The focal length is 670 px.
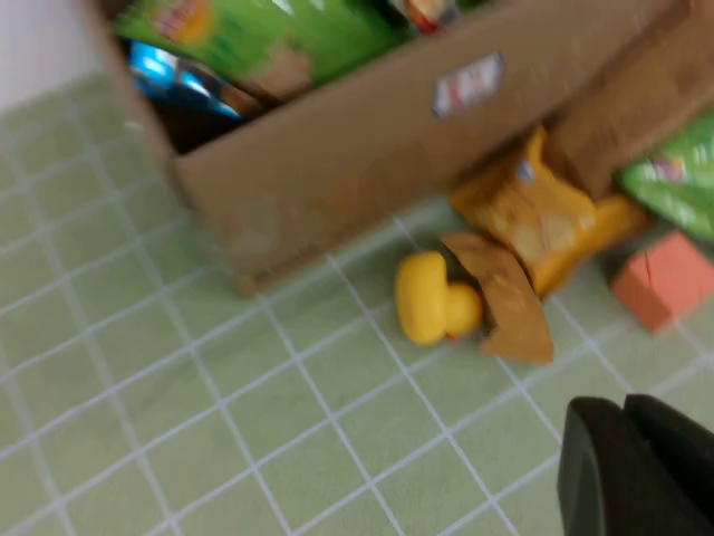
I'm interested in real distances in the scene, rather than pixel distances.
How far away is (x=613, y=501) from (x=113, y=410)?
0.340 meters

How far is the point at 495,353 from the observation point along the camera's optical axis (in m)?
0.362

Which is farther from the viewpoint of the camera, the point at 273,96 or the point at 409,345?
the point at 409,345

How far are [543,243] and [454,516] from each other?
15.2cm

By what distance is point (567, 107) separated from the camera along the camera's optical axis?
0.392 m

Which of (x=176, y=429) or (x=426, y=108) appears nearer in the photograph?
(x=426, y=108)

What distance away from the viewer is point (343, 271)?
0.403 m

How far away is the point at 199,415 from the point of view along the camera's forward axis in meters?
0.370

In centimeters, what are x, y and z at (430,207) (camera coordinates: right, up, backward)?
(4.8, 4.4, -41.9)

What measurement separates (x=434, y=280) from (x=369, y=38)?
0.416 feet

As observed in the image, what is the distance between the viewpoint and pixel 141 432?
0.368 metres

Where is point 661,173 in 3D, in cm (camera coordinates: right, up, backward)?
(16.5, 5.5, -36.3)

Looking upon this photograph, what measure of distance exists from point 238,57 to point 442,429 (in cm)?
21.5

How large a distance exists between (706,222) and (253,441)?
269 millimetres

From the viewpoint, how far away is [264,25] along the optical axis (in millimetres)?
309

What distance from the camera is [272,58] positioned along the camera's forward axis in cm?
31.8

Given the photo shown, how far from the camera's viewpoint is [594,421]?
100 millimetres

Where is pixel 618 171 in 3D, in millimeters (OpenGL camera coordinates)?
(147, 58, -375)

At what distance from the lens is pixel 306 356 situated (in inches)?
15.01

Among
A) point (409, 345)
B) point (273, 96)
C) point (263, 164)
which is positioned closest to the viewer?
point (263, 164)

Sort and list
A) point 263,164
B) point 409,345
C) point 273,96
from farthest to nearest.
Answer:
point 409,345 > point 273,96 > point 263,164

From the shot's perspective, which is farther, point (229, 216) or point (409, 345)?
point (409, 345)

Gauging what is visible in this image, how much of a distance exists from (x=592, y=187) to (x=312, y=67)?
0.171m
